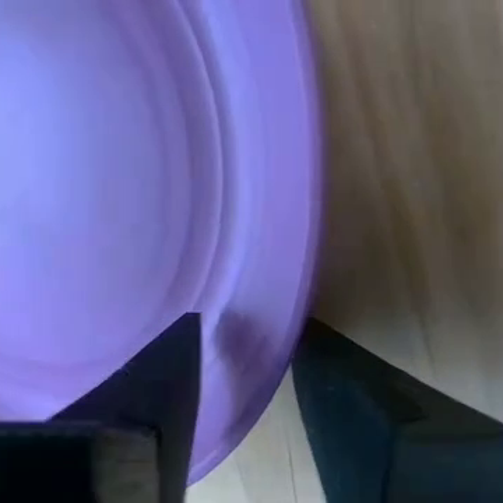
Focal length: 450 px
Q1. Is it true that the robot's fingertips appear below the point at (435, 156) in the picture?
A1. Yes.

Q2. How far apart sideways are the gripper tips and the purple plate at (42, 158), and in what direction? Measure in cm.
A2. Left 5.4 centimetres.

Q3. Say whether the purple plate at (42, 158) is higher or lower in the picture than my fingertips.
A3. Higher.

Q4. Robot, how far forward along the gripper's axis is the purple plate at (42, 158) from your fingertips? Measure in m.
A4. 0.022 metres.

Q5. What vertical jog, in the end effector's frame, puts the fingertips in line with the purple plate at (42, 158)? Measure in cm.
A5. Up 3.9 centimetres.

